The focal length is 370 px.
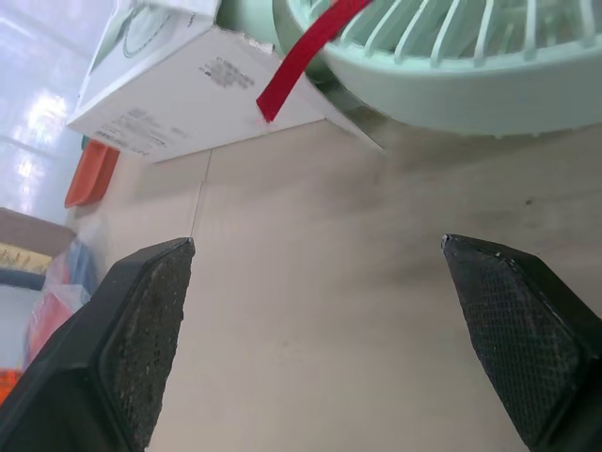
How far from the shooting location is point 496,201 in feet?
0.41

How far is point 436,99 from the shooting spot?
0.278 feet

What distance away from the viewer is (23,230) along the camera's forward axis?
44.7cm

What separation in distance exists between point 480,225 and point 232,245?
5.71 inches

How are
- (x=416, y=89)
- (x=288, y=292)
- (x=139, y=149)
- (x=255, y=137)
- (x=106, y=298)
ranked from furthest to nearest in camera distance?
(x=139, y=149) → (x=255, y=137) → (x=288, y=292) → (x=416, y=89) → (x=106, y=298)

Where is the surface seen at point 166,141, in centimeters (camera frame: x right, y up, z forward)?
(-11.2, 7.0, 30.9)

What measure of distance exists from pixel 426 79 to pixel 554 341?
5.7 cm

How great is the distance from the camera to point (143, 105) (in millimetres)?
259

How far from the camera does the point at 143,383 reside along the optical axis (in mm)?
66

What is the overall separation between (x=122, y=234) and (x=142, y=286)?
13.43 inches

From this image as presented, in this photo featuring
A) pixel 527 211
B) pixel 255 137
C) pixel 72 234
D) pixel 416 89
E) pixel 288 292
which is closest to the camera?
pixel 416 89

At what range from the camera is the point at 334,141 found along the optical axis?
0.19 metres

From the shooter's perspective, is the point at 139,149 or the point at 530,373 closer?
the point at 530,373

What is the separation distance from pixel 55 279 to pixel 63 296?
0.166ft

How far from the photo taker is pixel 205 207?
0.889ft

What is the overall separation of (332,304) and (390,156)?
7.0cm

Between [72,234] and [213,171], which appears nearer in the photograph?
[213,171]

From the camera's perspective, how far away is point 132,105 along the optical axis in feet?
0.86

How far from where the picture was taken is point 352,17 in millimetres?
90

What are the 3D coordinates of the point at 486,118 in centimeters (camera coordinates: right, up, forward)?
(4.3, 2.5, 8.4)

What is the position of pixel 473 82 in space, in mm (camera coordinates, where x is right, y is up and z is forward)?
(36, 30, 76)

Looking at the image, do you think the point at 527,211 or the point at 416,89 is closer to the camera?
the point at 416,89

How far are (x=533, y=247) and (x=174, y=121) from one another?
243mm
